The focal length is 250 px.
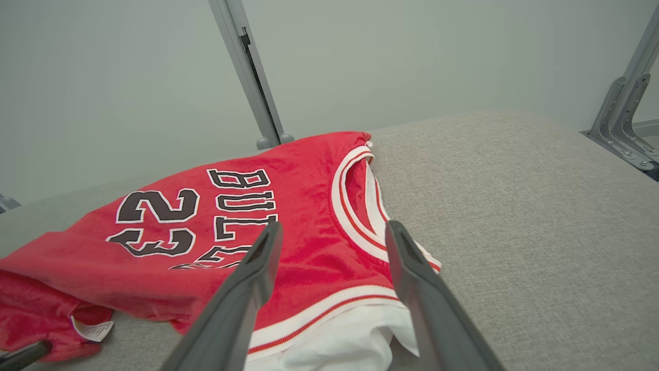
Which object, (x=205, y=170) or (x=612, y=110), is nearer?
(x=205, y=170)

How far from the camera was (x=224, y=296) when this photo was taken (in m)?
0.070

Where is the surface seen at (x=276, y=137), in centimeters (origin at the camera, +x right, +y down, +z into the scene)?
(-15.8, -19.9, 75.4)

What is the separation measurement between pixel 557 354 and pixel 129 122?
93.9 cm

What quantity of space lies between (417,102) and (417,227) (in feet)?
1.857

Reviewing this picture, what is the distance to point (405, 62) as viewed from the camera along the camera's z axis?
0.619m

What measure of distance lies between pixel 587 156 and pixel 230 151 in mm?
767

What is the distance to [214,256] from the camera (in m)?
0.221

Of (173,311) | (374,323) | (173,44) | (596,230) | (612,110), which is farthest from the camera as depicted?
(612,110)

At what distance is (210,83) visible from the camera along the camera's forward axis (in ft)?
2.089

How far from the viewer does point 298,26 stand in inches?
22.23

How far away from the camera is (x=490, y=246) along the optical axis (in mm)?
203

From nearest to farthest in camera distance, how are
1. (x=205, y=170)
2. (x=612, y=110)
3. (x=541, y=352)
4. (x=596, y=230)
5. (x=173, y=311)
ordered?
1. (x=541, y=352)
2. (x=173, y=311)
3. (x=596, y=230)
4. (x=205, y=170)
5. (x=612, y=110)

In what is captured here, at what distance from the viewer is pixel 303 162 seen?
11.78 inches

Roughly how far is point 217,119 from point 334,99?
1.079 ft

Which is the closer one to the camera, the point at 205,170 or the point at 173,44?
the point at 205,170

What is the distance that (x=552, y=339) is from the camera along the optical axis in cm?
15.1

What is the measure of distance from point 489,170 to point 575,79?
684 millimetres

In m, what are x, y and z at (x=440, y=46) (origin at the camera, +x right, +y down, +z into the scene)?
(0.265, -0.379, 0.598)

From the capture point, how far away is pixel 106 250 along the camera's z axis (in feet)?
0.651

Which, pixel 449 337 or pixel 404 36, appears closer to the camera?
pixel 449 337

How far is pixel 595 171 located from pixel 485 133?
0.414ft

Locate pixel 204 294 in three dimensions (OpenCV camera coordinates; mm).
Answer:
(-79, 57, 158)
